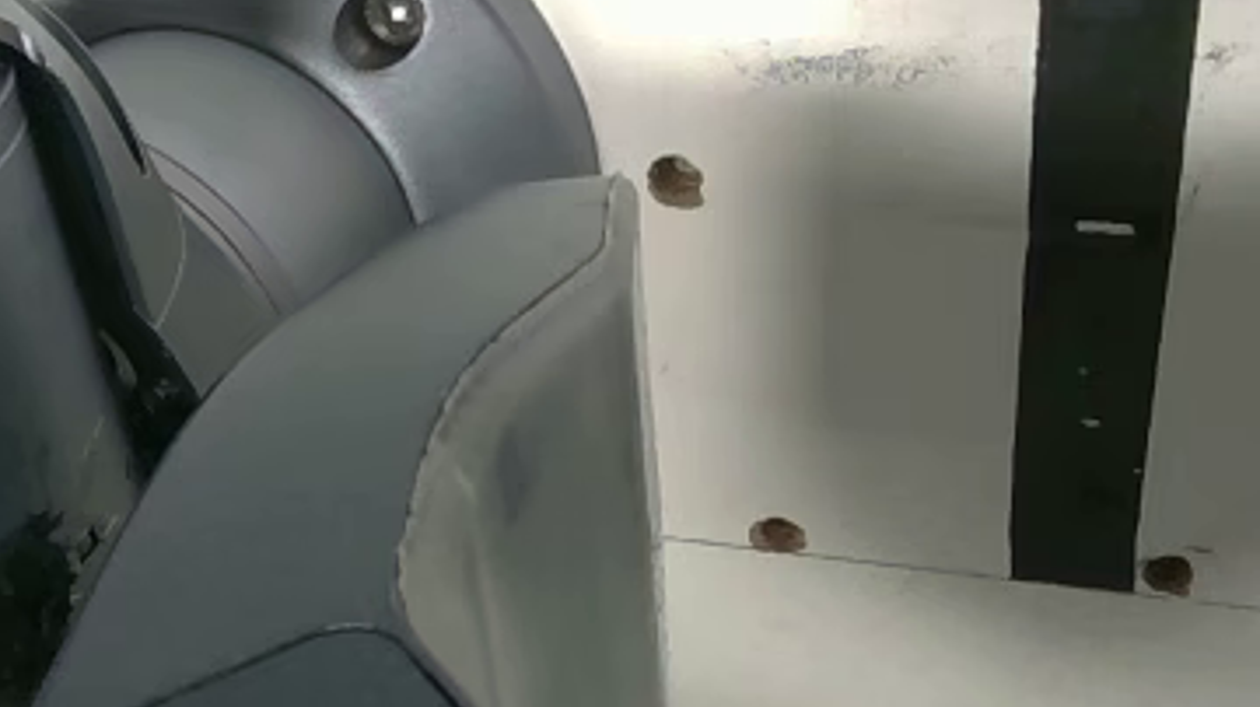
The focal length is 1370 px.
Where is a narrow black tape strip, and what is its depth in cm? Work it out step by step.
Location: (1128, 71)
Endpoints: (1038, 73), (1191, 90)
Span in the image = sqrt((1191 - 1038)^2 + (90 - 73)^2) = 154 px
Actual span: about 2.0 cm
Depth = focal length * actual span / span in the image = 1370 * 2.0 / 154 = 17.8 cm
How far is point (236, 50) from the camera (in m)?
0.189
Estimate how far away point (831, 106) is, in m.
0.196
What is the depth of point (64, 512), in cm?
12.3
